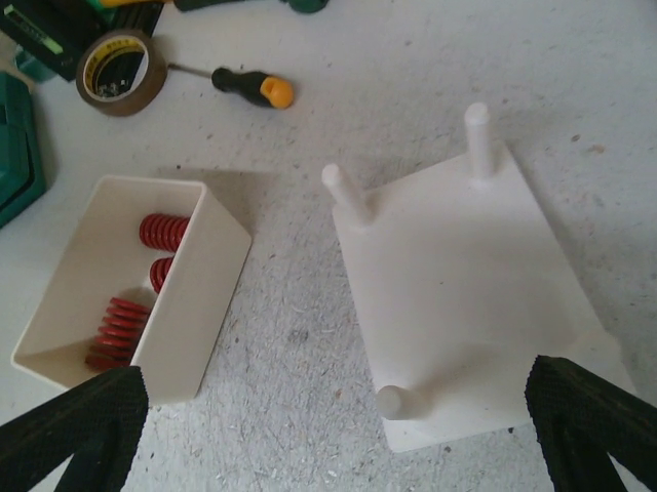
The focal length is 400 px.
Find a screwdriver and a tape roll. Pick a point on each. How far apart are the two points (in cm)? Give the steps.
Screwdriver: pixel (263, 89), depth ≈ 33.4 cm
Tape roll: pixel (110, 99), depth ≈ 42.5 cm
Offset in the image plane ≈ 18.1 cm
Depth offset = 42.5 - 33.4 = 9.1 cm
Distance = sqrt(offset in the image plane^2 + depth offset^2) = sqrt(18.1^2 + 9.1^2) = 20.3 cm
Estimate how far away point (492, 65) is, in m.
0.293
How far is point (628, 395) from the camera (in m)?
0.072
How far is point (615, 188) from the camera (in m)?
0.228
